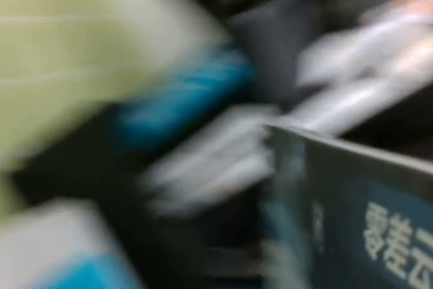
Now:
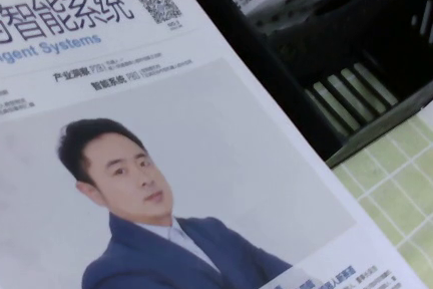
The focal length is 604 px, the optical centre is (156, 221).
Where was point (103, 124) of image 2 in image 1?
out of view
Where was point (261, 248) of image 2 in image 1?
out of view
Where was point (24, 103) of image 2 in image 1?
out of view
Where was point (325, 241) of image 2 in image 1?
out of view
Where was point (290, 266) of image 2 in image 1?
out of view
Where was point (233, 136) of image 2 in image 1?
out of view
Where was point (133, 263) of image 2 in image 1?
out of view
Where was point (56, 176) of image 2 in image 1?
out of view
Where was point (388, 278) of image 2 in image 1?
out of view
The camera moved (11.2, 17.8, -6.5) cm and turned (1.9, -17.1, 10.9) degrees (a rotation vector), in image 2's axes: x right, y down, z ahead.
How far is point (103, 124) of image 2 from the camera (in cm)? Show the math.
Same point in image 1: out of view, so can't triangulate
Depth by eye ≈ 30.4 cm
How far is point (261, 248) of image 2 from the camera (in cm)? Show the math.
Same point in image 1: out of view, so can't triangulate
Depth by eye ≈ 30.5 cm
